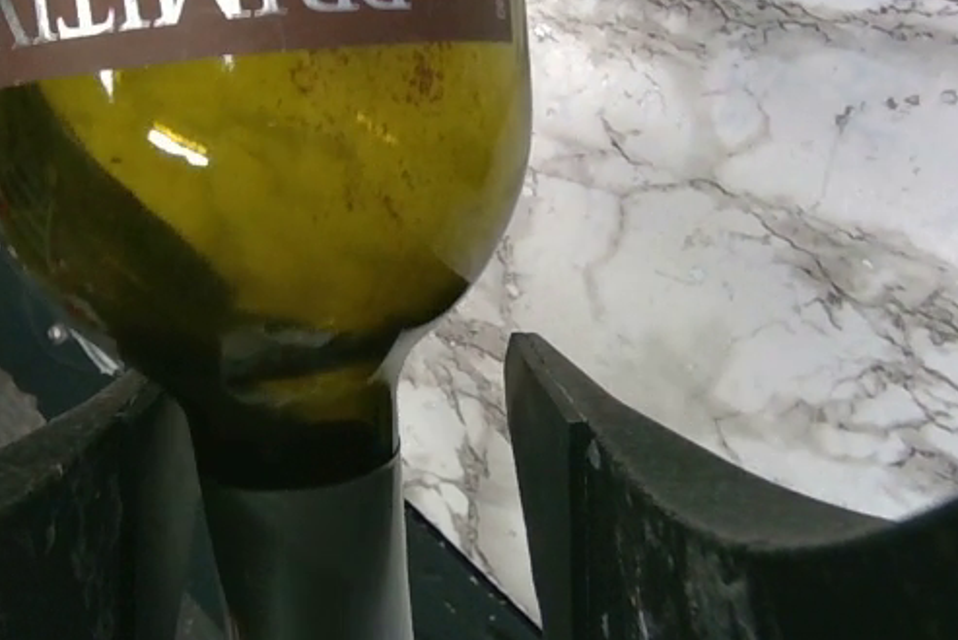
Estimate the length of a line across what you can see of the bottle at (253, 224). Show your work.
True span ≈ 5.9 cm
Edge pixels: (5, 244), (512, 205)
Span in the image = √((512 - 5)² + (244 - 205)²) = 508 px
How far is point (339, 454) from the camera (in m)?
0.107
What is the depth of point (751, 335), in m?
0.341
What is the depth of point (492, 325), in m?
0.388
